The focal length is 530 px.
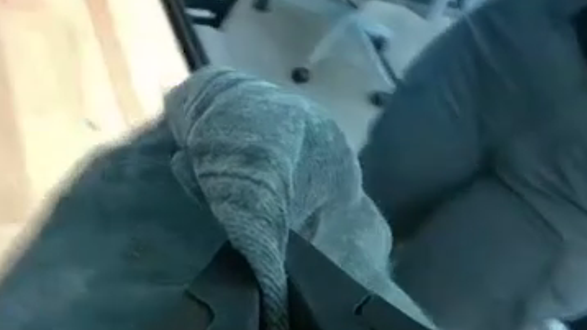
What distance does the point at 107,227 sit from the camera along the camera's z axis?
0.132m

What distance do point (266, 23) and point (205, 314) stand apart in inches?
84.14

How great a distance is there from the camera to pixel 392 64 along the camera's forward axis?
233.8 cm

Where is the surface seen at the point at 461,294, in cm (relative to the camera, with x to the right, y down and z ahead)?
(24.2, 19.0, 82.5)

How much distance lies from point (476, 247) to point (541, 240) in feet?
0.281

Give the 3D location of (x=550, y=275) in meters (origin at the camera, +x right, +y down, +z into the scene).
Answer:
(0.336, 0.146, 0.762)

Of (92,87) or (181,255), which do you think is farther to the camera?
(92,87)

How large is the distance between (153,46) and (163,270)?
18.89 inches

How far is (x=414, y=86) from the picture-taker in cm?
89.3

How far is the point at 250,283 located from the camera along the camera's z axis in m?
0.077

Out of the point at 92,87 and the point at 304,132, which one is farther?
the point at 92,87

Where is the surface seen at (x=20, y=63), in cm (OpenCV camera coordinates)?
(-24.9, -9.3, 45.2)

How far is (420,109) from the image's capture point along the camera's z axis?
2.836 feet

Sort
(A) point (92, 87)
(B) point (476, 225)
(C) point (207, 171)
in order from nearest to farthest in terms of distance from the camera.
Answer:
1. (C) point (207, 171)
2. (A) point (92, 87)
3. (B) point (476, 225)

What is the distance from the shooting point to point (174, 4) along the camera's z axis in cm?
61.1

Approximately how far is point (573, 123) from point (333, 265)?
0.695m

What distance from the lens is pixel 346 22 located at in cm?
226.6

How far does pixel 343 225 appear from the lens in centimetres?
12.6

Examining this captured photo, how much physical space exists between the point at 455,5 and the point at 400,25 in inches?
26.84

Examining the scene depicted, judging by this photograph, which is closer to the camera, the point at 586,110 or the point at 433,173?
the point at 586,110

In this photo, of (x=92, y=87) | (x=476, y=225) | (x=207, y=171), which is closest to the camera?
(x=207, y=171)

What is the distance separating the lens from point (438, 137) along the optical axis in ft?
2.756

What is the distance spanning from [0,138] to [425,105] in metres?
0.637
